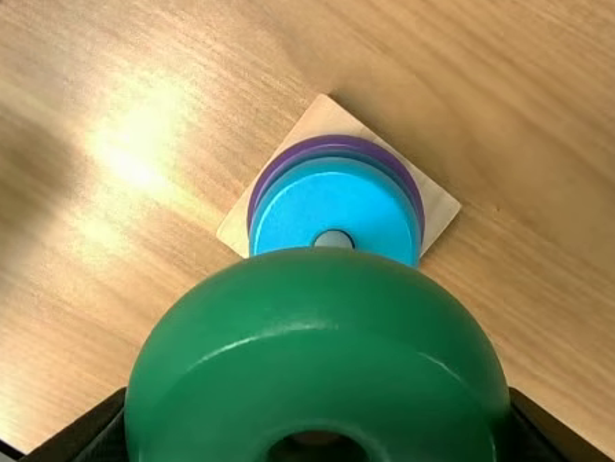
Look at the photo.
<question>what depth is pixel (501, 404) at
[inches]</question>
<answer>approx. 3.2 inches</answer>
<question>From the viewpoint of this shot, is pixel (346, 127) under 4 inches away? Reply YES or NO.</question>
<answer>NO</answer>
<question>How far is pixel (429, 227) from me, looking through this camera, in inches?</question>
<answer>approx. 9.7 inches</answer>
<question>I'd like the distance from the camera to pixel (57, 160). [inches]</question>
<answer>approx. 10.7 inches</answer>
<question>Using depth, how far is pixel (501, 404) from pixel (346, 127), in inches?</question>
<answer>approx. 6.8 inches</answer>
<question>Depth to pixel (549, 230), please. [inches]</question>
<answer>approx. 10.3 inches</answer>
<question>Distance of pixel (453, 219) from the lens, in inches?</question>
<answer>approx. 10.4 inches</answer>
